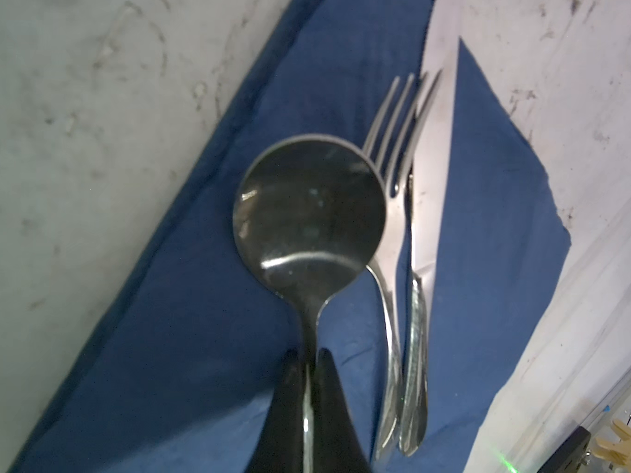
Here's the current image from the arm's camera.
- In which direction, leftward or rightward from the camera, would a sideways sweep of the spoon at x=310, y=203 bring it into contact with the knife at x=444, y=29?
- rightward
- If the right half of the photo were blacked out, could you still see the knife at x=444, y=29?
- no
